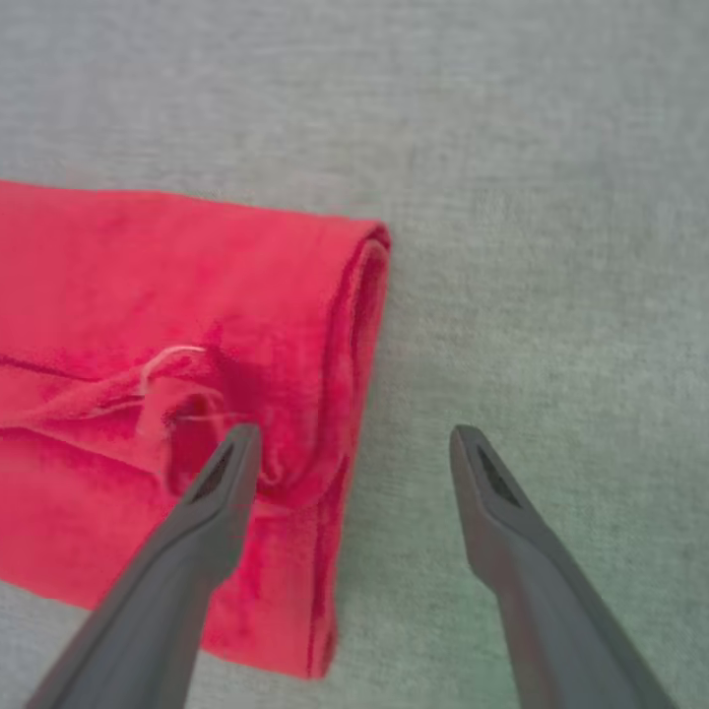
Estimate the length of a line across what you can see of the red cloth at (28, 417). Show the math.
True size ≈ 12.7 cm
Edge pixels: (5, 580), (61, 190)
Apparent size = √((61 - 5)² + (580 - 190)²) = 394 px
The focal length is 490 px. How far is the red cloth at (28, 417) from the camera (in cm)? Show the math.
Depth = focal length · true size / apparent size = 490 · 12.7 / 394 = 15.8 cm
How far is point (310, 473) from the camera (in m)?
0.124
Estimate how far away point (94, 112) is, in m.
0.178
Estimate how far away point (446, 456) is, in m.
0.137
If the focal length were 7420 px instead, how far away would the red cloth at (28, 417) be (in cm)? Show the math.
Depth = focal length · true size / apparent size = 7420 · 12.7 / 394 = 239.2 cm
